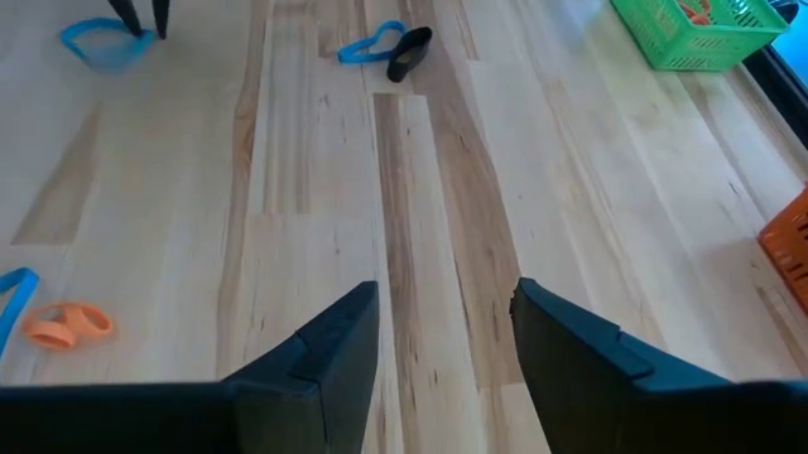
Prompt: what's the forward distance to the orange basket at pixel (784,235) from the fingertips along the gripper's axis
[1] 0.26 m
[2] 0.18 m
[3] 0.38 m
Response: 2

Prompt: Determine if the green basket at pixel (683,46) is positioned left of the end effector.
[1] No
[2] Yes
Response: 1

Prompt: Determine if the end effector, advanced 0.24 m along its pointing direction, would still be short of the green basket at pixel (683,46).
[1] Yes
[2] No
Response: 1

Prompt: How far does the orange basket at pixel (784,235) sit to either side of the jaws?
[1] right 0.26 m
[2] left 0.26 m
Response: 1

